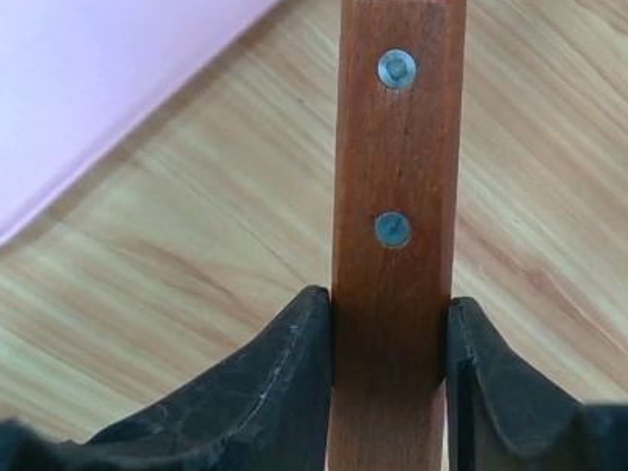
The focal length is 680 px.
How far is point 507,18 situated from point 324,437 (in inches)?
9.17

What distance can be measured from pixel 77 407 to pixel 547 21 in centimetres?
26.5

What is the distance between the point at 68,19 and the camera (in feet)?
0.91

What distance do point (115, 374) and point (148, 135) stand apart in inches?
3.90

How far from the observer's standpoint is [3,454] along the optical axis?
1.61 inches

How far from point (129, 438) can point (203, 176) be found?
218 millimetres

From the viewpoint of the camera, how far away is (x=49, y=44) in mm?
277

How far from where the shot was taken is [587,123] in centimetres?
30.7

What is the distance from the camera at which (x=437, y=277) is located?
0.13 m

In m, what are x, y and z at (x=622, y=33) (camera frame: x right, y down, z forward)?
(0.149, -0.098, 0.305)

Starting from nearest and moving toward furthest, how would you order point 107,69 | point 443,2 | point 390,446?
point 443,2 < point 390,446 < point 107,69

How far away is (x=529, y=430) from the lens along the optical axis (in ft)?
0.24

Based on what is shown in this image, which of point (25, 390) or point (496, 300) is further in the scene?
point (496, 300)

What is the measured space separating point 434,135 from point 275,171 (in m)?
0.17

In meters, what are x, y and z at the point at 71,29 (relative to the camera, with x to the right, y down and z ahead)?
(-0.092, -0.080, 0.277)

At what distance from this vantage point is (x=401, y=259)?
13.1cm

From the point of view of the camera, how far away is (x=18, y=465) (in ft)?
0.14

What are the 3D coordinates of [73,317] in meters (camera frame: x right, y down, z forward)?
(-0.095, 0.033, 0.290)

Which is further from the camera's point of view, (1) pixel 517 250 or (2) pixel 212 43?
(1) pixel 517 250

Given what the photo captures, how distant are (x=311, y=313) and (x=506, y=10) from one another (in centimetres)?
22.1

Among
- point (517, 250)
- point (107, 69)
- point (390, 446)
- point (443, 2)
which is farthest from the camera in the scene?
point (517, 250)

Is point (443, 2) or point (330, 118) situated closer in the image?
point (443, 2)

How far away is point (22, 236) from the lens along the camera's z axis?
285 mm
